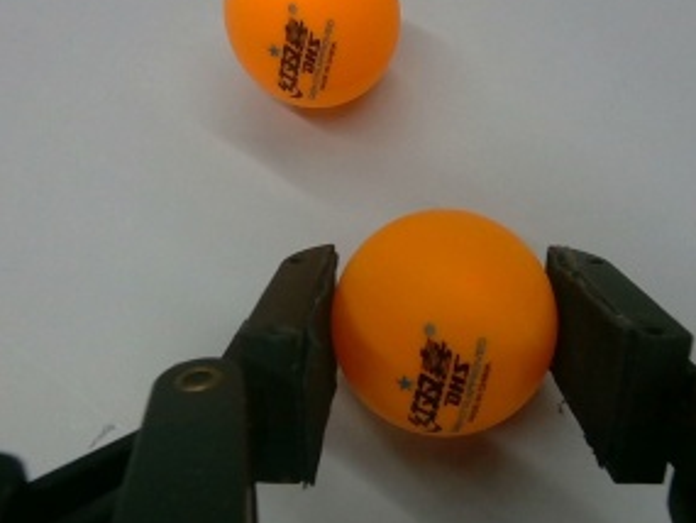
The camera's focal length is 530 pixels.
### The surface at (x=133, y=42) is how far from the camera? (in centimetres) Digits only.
15.2

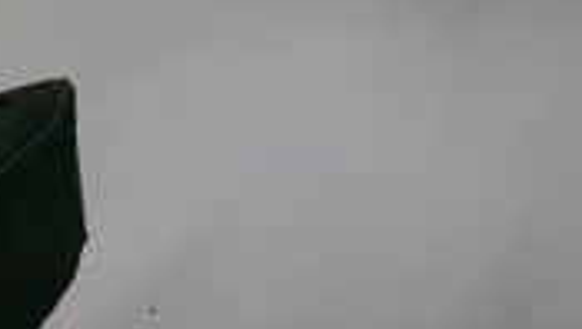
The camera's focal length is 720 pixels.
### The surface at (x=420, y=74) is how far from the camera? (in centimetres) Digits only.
23.2

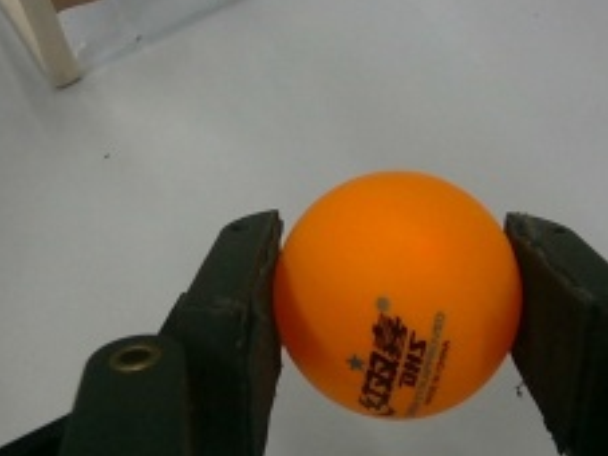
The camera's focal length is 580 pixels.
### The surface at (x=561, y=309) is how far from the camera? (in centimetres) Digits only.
7.1

